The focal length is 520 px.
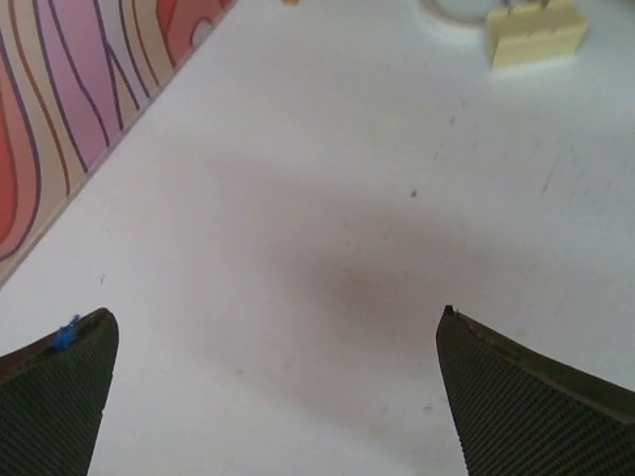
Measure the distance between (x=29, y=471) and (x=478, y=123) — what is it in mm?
296

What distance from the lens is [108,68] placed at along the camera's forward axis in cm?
40.6

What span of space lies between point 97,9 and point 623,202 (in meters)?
0.372

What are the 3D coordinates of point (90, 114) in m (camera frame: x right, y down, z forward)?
(-0.183, -0.100, 0.406)

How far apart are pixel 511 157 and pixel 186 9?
12.50 inches

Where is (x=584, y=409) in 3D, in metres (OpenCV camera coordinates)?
(0.042, 0.027, 0.082)

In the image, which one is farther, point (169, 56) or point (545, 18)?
point (169, 56)

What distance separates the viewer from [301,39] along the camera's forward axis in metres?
0.387

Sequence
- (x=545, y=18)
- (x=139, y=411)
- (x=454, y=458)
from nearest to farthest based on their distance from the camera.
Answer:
1. (x=454, y=458)
2. (x=139, y=411)
3. (x=545, y=18)

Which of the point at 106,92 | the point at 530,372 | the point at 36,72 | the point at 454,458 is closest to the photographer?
the point at 530,372

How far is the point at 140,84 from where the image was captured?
442 millimetres

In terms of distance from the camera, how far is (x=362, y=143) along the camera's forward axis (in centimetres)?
32.7

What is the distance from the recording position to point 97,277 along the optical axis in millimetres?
307

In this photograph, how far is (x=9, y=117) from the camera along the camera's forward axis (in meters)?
0.345

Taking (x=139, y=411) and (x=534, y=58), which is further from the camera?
(x=534, y=58)

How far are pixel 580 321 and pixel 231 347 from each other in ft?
0.568

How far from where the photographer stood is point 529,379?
3.87 inches

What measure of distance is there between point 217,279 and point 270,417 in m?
0.086

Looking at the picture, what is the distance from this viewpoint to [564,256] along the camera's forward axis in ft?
0.879

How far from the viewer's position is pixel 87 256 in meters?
0.316

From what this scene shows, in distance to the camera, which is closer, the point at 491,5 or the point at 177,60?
the point at 491,5

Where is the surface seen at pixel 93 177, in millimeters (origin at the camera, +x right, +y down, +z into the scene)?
(-157, -43, 351)

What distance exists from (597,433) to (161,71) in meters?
0.458
